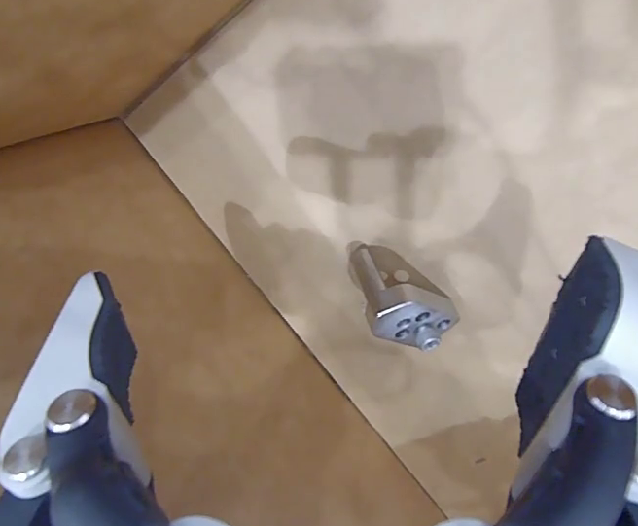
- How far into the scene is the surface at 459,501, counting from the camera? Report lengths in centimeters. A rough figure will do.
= 26
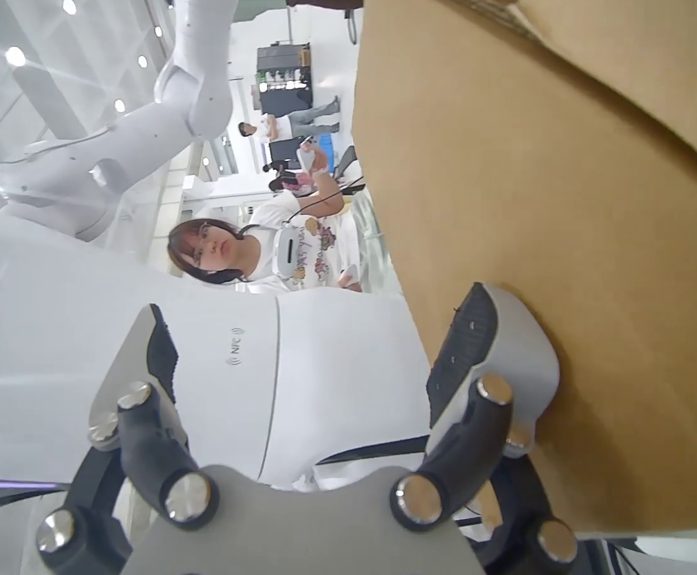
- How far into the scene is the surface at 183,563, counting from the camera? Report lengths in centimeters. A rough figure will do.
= 4
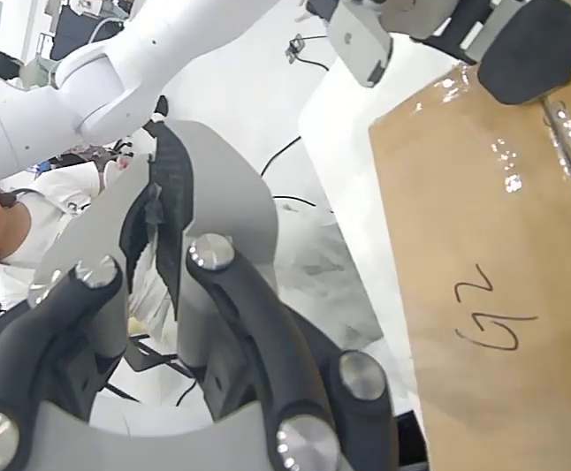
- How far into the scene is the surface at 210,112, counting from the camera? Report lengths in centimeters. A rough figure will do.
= 273
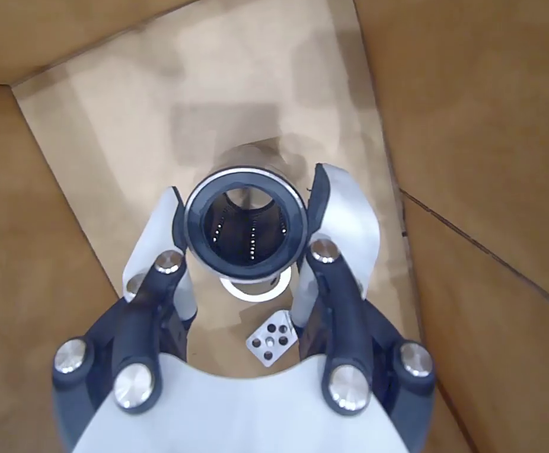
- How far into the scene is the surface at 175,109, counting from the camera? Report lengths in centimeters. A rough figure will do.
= 16
